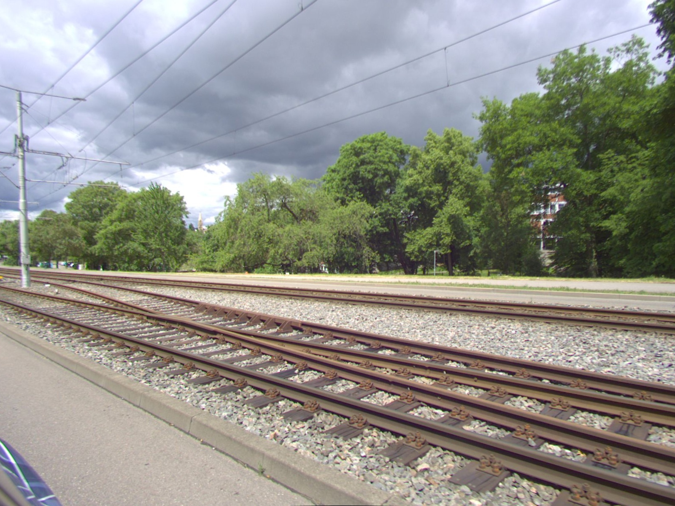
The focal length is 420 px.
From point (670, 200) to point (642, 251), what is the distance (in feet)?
11.7

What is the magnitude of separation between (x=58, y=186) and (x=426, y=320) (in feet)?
82.4

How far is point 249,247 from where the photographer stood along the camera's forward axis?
4206cm

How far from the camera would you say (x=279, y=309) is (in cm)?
1169

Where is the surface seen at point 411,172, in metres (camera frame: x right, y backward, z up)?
(7.94, -45.01, 8.41)

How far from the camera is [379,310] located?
11010 millimetres

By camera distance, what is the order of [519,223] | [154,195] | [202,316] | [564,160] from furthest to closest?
[154,195]
[519,223]
[564,160]
[202,316]

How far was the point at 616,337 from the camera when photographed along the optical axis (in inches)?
258

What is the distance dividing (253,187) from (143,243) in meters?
25.2

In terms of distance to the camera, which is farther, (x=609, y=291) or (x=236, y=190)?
(x=236, y=190)

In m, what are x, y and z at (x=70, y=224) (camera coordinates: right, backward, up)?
(-48.83, -78.13, 5.11)

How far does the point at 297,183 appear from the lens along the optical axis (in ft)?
150

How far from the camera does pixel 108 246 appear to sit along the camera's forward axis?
6131 cm

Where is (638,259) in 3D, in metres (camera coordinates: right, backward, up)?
(20.43, -28.09, -0.41)

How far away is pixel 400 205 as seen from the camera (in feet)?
148

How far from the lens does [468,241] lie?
42.7m

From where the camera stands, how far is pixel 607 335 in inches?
267

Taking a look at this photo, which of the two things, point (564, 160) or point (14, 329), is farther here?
point (564, 160)

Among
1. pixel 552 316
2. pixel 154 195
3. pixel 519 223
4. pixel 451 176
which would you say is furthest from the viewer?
pixel 154 195

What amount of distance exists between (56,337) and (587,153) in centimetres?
3911

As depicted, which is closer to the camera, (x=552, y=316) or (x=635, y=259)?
(x=552, y=316)

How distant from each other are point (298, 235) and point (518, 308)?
28.9 metres

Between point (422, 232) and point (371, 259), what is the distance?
6.44 metres
